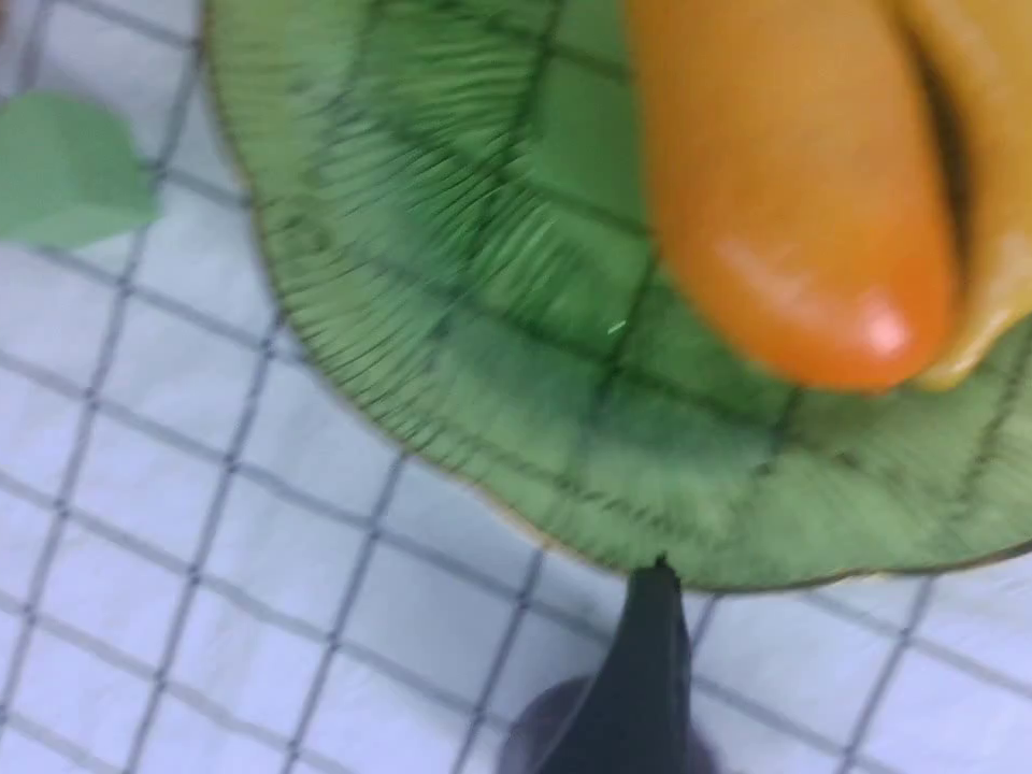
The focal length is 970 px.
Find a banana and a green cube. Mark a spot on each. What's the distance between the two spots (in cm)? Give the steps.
Banana: at (1012, 57), depth ≈ 21.6 cm
Green cube: at (56, 178), depth ≈ 25.3 cm
Gap across the image ≈ 23.1 cm
Depth gap = 25.3 - 21.6 = 3.7 cm
Distance = √(gap across the image² + depth gap²) = √(23.1² + 3.7²) = 23.4 cm
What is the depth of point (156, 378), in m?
0.29
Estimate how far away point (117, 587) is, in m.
0.30
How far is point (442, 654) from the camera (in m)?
0.29
